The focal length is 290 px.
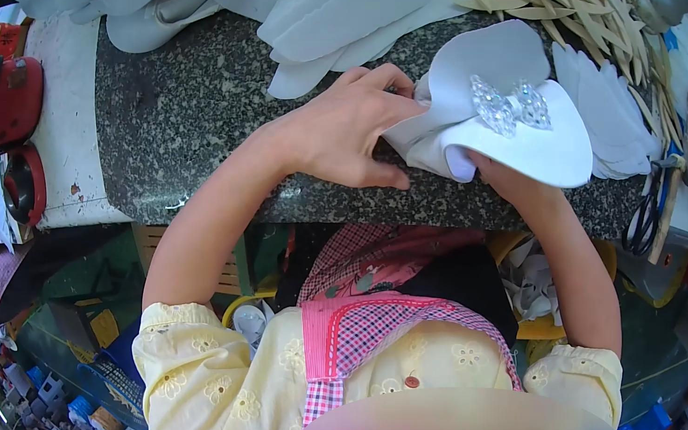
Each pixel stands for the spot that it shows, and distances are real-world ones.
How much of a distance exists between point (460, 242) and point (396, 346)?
228 millimetres

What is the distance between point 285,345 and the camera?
0.228m

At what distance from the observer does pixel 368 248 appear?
15.83 inches

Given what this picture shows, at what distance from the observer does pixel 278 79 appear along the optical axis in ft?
0.672

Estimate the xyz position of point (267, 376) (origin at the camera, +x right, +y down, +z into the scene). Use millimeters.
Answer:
(-62, 127, 195)

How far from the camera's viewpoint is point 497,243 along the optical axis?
732 mm

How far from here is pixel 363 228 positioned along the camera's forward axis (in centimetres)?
39.7

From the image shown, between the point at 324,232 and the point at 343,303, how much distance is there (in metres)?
0.166

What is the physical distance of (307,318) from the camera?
243 mm

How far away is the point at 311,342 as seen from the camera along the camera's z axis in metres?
0.216

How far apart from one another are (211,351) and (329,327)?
103 mm

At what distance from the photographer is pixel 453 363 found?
0.204 meters

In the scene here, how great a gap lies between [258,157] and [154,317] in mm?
166

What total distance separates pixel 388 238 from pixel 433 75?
0.970 feet

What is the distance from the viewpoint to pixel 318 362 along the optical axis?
0.197 meters

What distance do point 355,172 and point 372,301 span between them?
0.144 m

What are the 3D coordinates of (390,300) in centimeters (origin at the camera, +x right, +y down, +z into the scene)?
(4.8, 8.7, 28.1)

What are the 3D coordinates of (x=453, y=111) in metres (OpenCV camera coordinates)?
(0.061, -0.061, 0.146)
